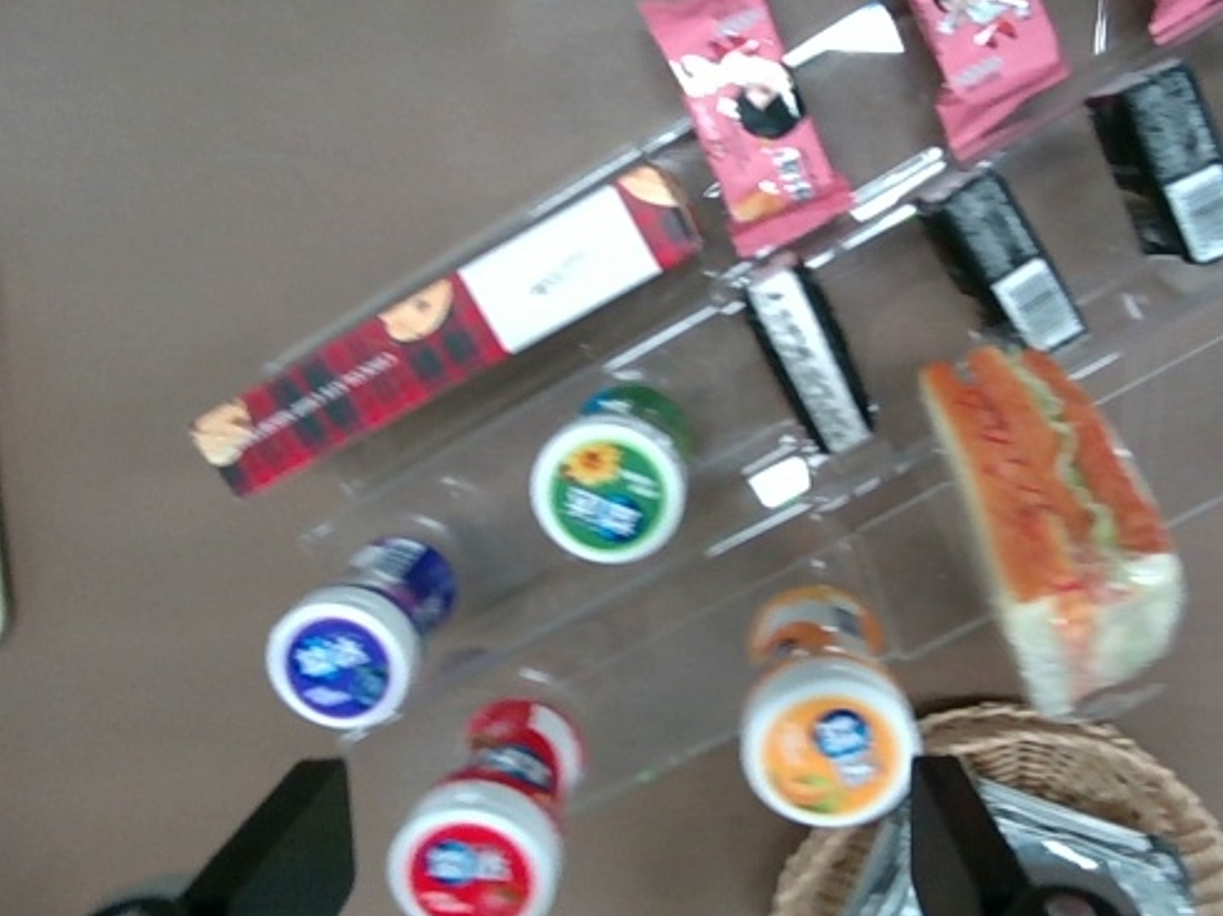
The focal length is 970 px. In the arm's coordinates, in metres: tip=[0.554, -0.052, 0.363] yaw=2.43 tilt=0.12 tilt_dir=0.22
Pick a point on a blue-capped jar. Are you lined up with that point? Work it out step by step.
Blue-capped jar: at (348, 647)
Spot straight below the gripper: (732, 390)
Error right in the picture ≈ -0.144 m
Error up in the picture ≈ -0.074 m
Picture right, in the arm's axes = (cos(yaw), sin(yaw)) = (cos(2.43), sin(2.43)) = (-0.757, 0.653)
Picture up, in the arm's axes = (-sin(yaw), cos(yaw)) = (-0.653, -0.757)
Move = error right · picture right + error up · picture up = -0.144 · (-0.757, 0.653) + (-0.074) · (-0.653, -0.757) = (0.157, -0.038) m
Goal = tip + move = (0.554, -0.052) + (0.157, -0.038) = (0.711, -0.090) m
Distance to move = √(0.157² + (-0.038)²) = 0.162 m
Lined up (within 0.02 m)? 0.162 ≥ 0.02, so no
